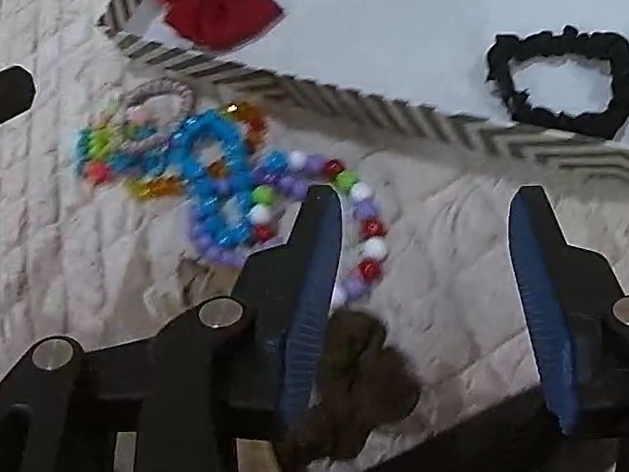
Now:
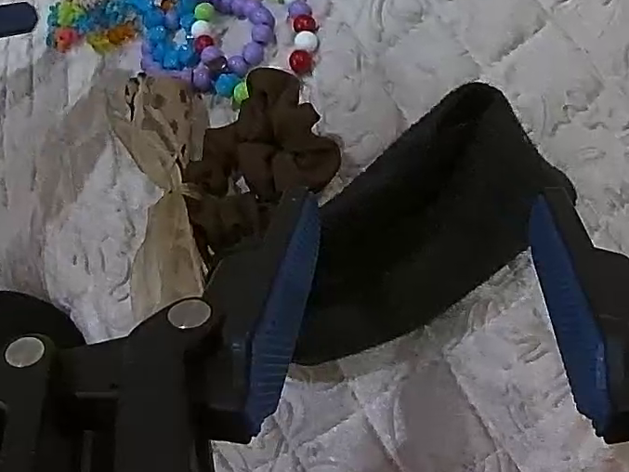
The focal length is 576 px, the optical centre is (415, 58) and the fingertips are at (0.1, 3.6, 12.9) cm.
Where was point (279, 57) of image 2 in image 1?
[344, 257]
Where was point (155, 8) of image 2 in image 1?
[204, 174]
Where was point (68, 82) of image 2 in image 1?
[101, 224]
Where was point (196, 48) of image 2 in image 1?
[254, 234]
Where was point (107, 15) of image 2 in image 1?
[144, 162]
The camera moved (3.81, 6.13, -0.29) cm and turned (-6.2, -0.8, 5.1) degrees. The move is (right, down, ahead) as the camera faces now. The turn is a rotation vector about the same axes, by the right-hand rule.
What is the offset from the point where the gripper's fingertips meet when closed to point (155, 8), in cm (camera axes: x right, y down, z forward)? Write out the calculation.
In image 1: (204, 174)
Lens distortion: too large to triangulate
Depth by eye ≈ 26.8 cm
Right of the camera ≈ -13.1 cm
Down from the camera ≈ -2.5 cm
Offset = (right, down, depth) - fingertips = (-13.1, -2.5, 26.8) - (0.1, 3.6, 12.9) = (-13.2, -6.1, 13.9) cm
Between the fingers? no
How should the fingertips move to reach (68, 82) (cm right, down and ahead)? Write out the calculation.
In image 1: (101, 224)
Lens distortion: too large to triangulate
Depth by eye ≈ 28.5 cm
Right of the camera ≈ -19.8 cm
Down from the camera ≈ 1.3 cm
Offset = (right, down, depth) - fingertips = (-19.8, 1.3, 28.5) - (0.1, 3.6, 12.9) = (-19.9, -2.3, 15.6) cm
Between the fingers? no
